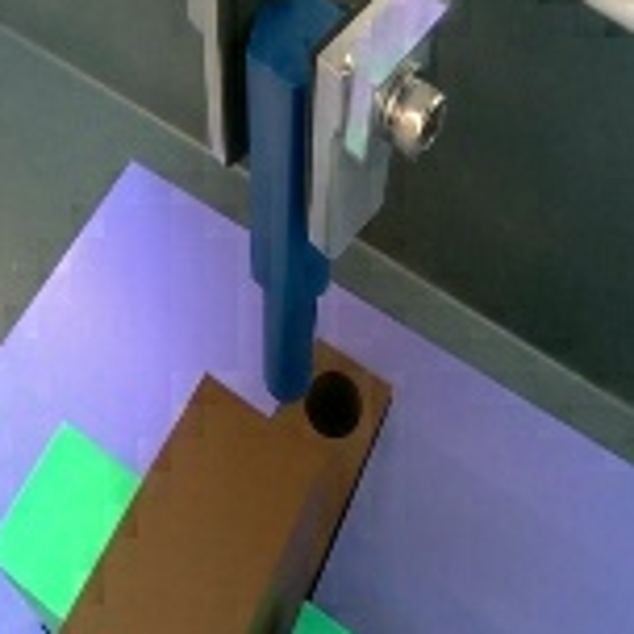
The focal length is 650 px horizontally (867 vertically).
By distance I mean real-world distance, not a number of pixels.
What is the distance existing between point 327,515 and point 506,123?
0.477 feet

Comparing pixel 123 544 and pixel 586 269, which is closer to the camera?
pixel 123 544

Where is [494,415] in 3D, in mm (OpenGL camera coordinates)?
(61, -26, -233)

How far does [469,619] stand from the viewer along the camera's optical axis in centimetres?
20.3

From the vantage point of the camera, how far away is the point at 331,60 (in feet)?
0.37

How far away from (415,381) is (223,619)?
129mm

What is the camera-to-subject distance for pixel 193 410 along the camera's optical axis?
5.47 inches

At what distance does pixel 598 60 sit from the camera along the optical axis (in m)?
0.24

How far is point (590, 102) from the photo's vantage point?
25.4 cm

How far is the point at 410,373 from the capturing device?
23.8 cm

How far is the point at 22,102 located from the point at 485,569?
1.005ft

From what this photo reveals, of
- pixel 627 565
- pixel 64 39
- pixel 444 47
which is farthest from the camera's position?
pixel 64 39

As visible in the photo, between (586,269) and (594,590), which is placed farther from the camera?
(586,269)

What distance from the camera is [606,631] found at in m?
0.20

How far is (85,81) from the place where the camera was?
368 millimetres

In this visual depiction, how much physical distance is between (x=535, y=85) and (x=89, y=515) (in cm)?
20.4

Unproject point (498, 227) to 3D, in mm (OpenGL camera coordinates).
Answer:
(79, 30, -294)

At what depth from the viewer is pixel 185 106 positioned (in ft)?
1.13

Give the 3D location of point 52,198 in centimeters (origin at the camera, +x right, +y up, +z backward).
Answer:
(-13.9, 4.7, -33.0)

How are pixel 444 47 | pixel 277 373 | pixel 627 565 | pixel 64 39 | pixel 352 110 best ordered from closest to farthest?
pixel 352 110 < pixel 277 373 < pixel 627 565 < pixel 444 47 < pixel 64 39

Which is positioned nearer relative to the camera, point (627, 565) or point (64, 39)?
point (627, 565)

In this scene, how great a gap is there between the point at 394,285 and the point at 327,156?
20.0 cm
